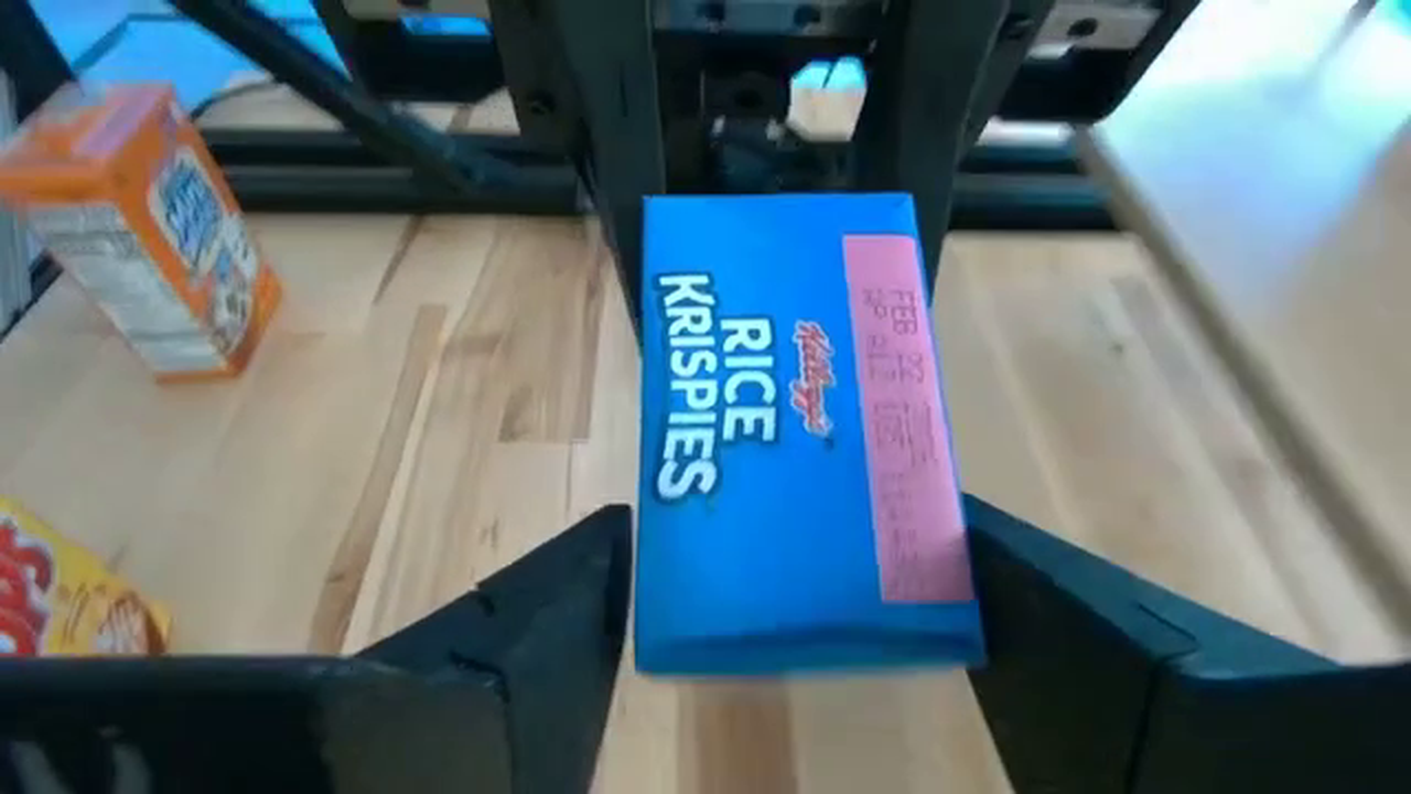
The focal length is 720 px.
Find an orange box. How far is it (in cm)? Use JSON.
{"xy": [115, 186], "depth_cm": 28.5}
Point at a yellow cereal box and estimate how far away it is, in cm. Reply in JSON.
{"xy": [76, 614], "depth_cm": 23.1}
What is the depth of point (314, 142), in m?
0.48
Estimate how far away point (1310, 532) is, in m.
0.33
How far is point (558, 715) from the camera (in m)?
0.07
